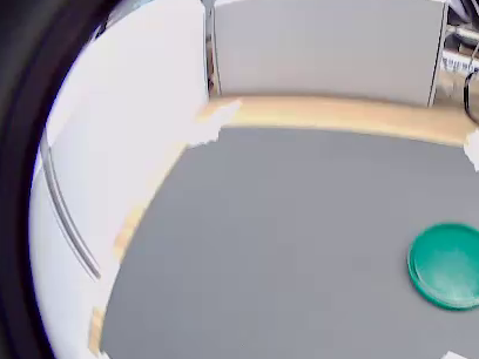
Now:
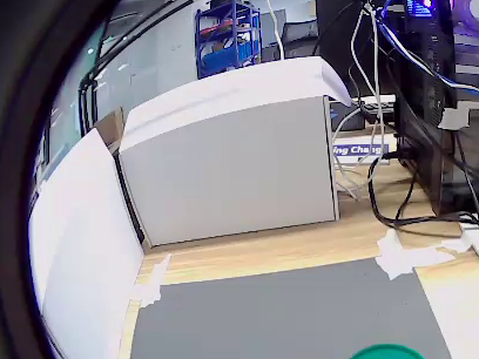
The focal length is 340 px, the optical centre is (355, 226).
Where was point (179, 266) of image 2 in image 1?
[249, 112]
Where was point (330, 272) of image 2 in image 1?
[417, 147]
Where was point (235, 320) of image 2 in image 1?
[304, 167]
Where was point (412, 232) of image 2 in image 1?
out of view
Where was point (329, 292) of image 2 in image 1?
[414, 163]
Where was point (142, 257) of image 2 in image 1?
[207, 100]
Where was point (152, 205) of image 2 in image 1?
[236, 54]
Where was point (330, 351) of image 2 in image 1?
[405, 218]
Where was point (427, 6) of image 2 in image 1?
out of view
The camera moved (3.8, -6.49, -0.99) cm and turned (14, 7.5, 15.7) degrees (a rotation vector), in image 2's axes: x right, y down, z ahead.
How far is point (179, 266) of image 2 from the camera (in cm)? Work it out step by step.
Same point in image 1: (249, 112)
Lens distortion: too large to triangulate
Depth ~ 42.7 cm
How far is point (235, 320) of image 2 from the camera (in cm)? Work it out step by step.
Same point in image 1: (304, 167)
Lens distortion: too large to triangulate
Depth ~ 34.7 cm
